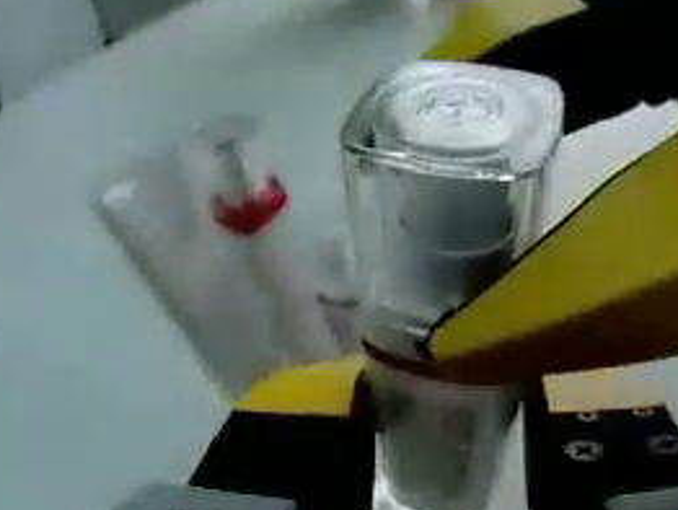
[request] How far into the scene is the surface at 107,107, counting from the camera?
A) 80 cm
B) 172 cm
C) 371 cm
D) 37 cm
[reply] A
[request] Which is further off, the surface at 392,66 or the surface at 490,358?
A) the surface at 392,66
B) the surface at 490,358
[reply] A
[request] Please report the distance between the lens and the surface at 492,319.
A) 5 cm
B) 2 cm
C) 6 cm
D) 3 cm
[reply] C
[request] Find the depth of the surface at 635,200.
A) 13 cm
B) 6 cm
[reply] B
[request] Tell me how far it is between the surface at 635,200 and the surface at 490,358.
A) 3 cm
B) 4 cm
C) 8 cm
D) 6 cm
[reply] A
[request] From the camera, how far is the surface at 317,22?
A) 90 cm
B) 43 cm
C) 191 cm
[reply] A
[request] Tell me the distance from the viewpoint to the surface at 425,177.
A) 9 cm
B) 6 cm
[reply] B
